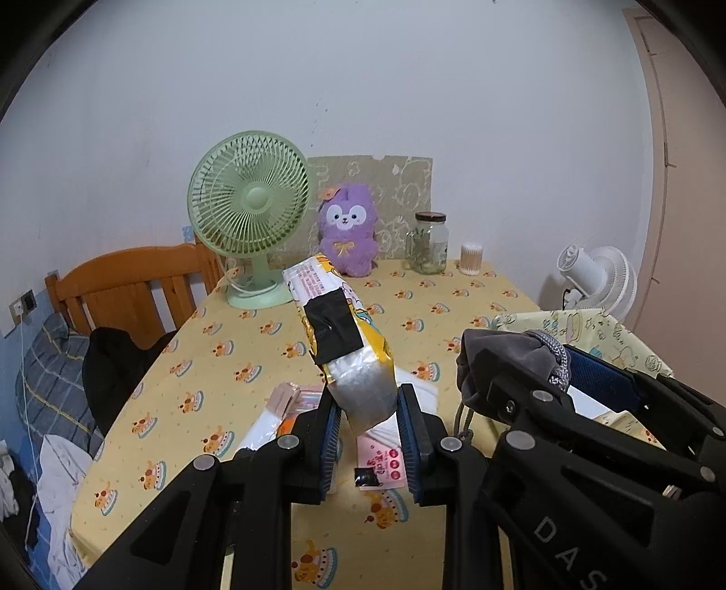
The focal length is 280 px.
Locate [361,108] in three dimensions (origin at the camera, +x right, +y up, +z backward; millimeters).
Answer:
(-12, 504, -536)

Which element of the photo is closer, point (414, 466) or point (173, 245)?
point (414, 466)

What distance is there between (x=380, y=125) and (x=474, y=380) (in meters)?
0.668

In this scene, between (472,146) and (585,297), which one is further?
(585,297)

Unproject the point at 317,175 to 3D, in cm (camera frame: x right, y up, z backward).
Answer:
(-11.9, 34.7, -61.3)

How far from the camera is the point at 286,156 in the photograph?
0.387 metres

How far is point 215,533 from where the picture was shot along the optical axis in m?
0.044

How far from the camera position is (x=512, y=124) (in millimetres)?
560

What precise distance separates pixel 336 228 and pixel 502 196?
478 mm

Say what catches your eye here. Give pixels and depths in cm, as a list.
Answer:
- cartoon-printed tissue pack (338, 327): 10.1 cm

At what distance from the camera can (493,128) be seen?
1.869 feet

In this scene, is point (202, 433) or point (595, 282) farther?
point (595, 282)

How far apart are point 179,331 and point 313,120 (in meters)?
0.554

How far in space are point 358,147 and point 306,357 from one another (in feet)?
1.692

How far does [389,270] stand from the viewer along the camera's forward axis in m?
0.656

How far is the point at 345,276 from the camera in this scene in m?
0.636

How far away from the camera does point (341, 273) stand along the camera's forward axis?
24.97 inches

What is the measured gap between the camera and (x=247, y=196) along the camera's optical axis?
366 millimetres
